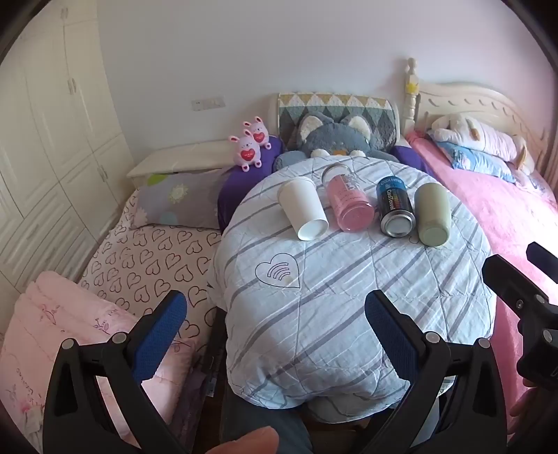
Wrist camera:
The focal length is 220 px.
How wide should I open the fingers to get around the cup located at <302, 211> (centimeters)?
5.9 centimeters
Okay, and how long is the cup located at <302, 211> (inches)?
4.2 inches
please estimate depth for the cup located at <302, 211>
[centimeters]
32.7 centimeters
